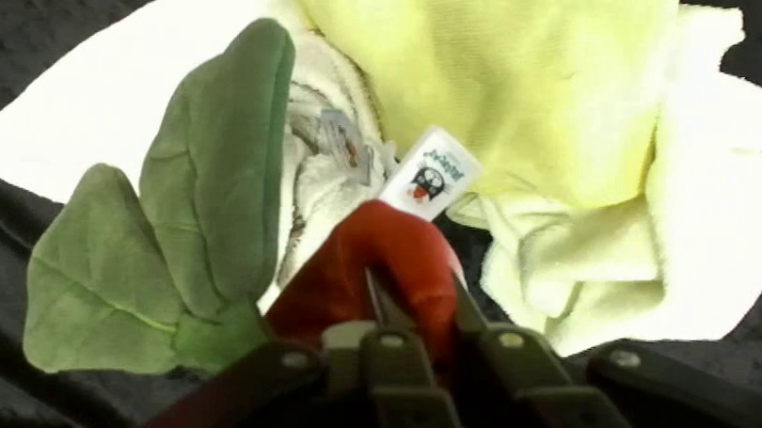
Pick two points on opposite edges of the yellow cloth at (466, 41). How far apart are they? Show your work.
Physical span ≈ 14.2 cm
Edges: (330, 41), (667, 41)
Span in pixels = 667 - 330 = 337 px
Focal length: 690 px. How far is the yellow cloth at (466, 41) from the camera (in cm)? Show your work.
Distance = focal length * physical span / span in pixels = 690 * 14.2 / 337 = 29.1 cm
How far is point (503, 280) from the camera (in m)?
0.36
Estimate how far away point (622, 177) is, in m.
0.32
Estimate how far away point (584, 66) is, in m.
0.29
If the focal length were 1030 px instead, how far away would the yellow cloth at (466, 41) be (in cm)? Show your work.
Distance = focal length * physical span / span in pixels = 1030 * 14.2 / 337 = 43.4 cm
